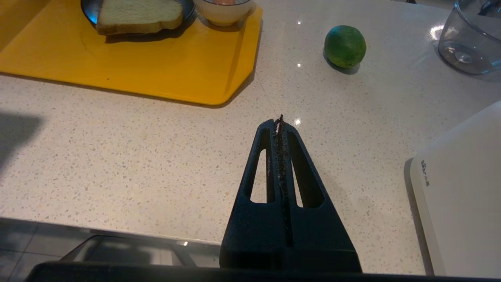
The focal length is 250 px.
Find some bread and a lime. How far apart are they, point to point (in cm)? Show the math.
Bread: at (127, 16), depth ≈ 41.0 cm
Lime: at (345, 47), depth ≈ 41.2 cm
Difference in the image plane ≈ 35.9 cm
Depth difference = 41.2 − 41.0 = 0.2 cm
Straight-line distance = √(difference in the image plane² + depth difference²) = √(35.9² + 0.2²) = 35.9 cm
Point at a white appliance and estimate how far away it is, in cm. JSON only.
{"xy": [456, 165], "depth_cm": 26.6}
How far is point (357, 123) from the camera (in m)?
0.392
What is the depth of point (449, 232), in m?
0.264
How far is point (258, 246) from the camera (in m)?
0.072
